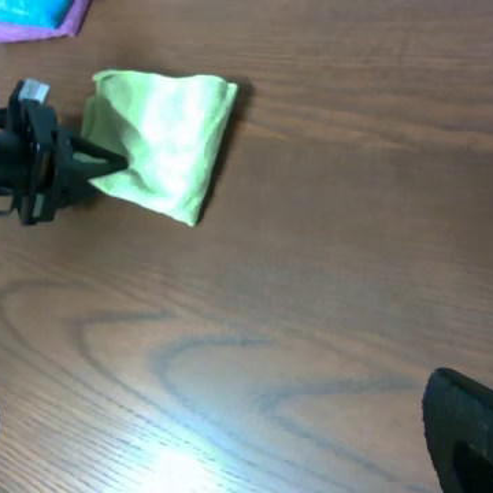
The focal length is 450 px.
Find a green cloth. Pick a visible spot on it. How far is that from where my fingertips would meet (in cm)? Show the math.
Where the fingertips would meet: pixel (199, 408), depth ≈ 9.5 cm
Green cloth: pixel (156, 115), depth ≈ 41.9 cm
Forward = object depth - fingertip depth = 41.9 - 9.5 = 32.4 cm
Right of the fingertips ≈ -4.0 cm
Down from the fingertips ≈ -15.6 cm
Distance = √(forward² + right² + down²) = √(32.4² + (-4.0)² + (-15.6)²) = 36.2 cm
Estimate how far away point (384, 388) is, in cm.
31.1
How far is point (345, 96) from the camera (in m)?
0.391
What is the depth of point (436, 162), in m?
0.345
